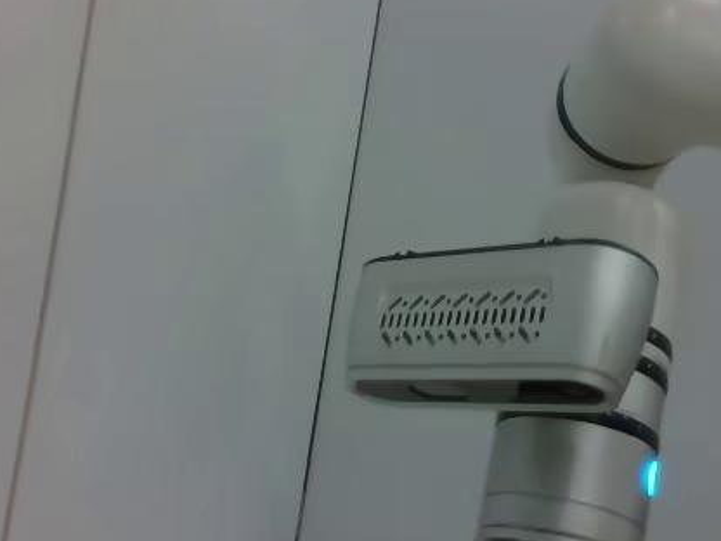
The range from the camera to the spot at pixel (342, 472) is ninety-eight centimetres.
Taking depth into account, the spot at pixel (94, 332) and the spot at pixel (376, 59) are forty-five centimetres apart.
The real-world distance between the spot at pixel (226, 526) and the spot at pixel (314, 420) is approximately seventeen centimetres.
